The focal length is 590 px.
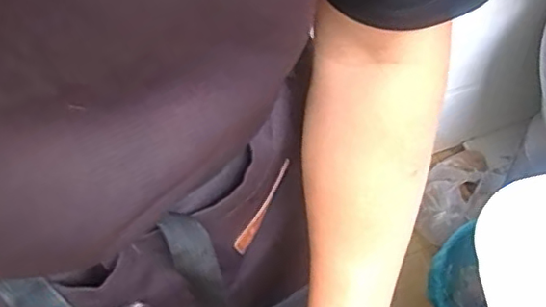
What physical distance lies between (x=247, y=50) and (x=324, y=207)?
15.8cm

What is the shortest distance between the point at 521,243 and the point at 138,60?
0.36 m

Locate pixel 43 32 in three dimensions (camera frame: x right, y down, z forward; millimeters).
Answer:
(-70, -38, 210)

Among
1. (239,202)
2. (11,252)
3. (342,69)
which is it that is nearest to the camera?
(11,252)

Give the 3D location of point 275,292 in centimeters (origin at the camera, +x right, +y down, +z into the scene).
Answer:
(0.5, 14.7, 62.7)

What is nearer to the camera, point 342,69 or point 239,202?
point 342,69

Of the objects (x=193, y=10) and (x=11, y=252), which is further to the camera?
(x=11, y=252)

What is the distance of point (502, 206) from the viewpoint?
0.45 meters

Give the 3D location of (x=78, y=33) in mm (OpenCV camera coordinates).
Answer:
(-61, -38, 211)

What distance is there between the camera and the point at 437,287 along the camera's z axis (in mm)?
972

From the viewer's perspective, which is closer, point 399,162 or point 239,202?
point 399,162

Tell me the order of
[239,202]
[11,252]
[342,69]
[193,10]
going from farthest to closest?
[239,202], [342,69], [11,252], [193,10]

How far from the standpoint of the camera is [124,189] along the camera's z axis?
0.867 ft

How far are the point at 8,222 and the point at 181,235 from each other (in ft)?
0.35

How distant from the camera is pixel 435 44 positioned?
1.046 feet

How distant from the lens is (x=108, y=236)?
27.1 centimetres

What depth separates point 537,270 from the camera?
46.2 centimetres

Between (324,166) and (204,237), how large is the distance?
84 millimetres

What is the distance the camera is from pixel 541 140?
96.3 cm

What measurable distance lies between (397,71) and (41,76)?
7.16 inches

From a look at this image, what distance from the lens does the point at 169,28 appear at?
21.7 centimetres

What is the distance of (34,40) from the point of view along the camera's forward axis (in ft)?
0.69

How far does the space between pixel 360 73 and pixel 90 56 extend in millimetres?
165
